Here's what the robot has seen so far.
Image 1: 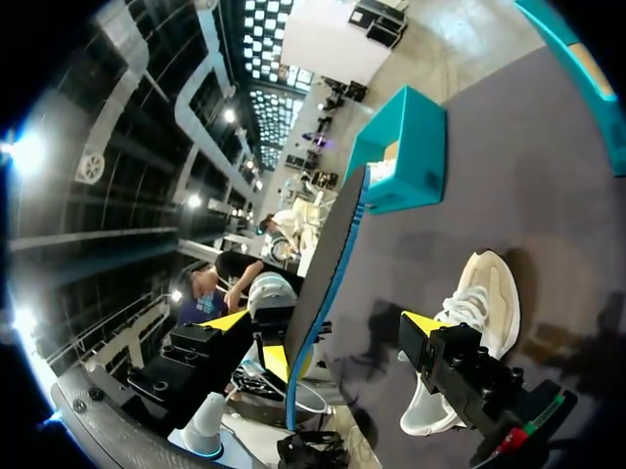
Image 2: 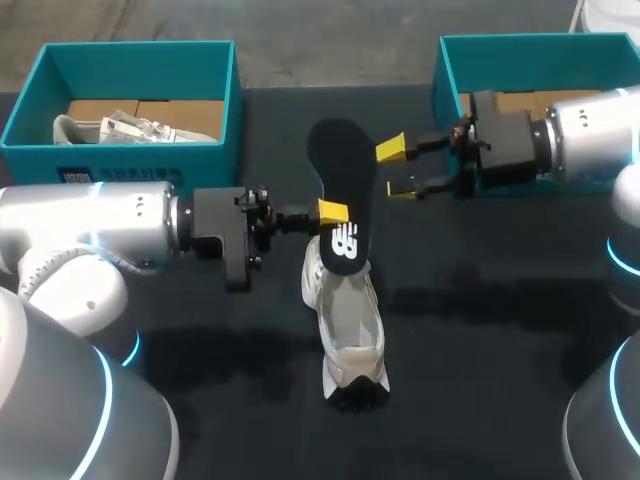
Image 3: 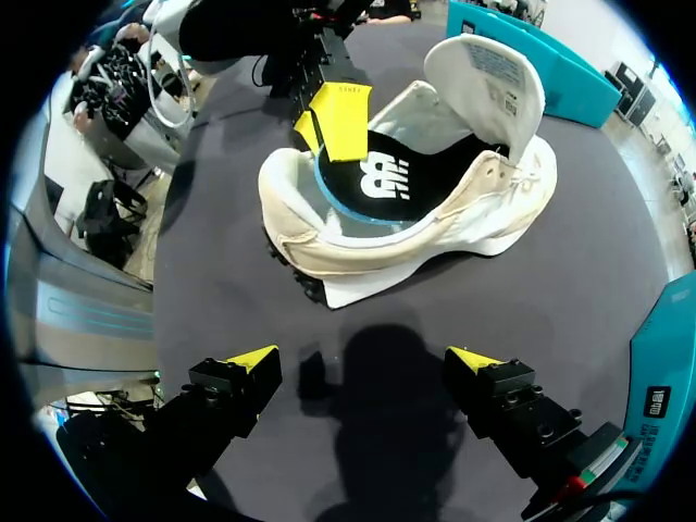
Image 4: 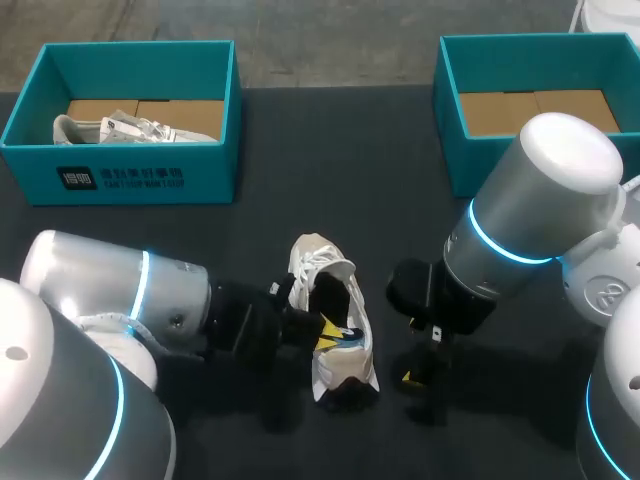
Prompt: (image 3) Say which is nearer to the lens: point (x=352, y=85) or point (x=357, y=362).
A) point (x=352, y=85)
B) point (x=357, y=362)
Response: A

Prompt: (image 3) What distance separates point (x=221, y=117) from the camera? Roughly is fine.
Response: 1 foot

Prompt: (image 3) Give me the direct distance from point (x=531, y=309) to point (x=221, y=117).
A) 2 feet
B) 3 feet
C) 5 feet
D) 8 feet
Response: A

